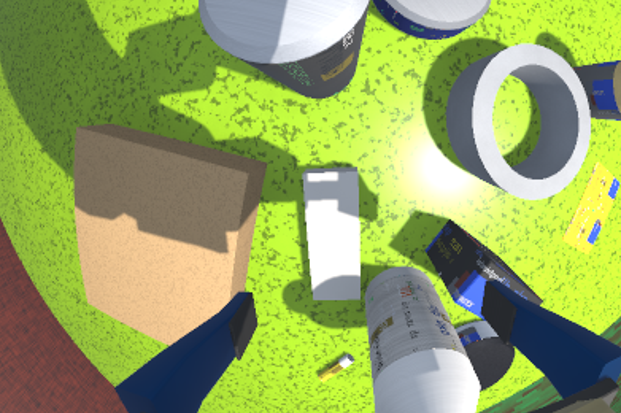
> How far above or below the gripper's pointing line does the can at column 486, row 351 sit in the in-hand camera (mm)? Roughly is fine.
105 millimeters down
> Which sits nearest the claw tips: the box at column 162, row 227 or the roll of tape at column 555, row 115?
the box
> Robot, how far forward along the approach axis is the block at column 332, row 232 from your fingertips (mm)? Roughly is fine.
around 87 millimeters
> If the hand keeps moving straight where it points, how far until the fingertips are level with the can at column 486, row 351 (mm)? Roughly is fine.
around 85 millimeters
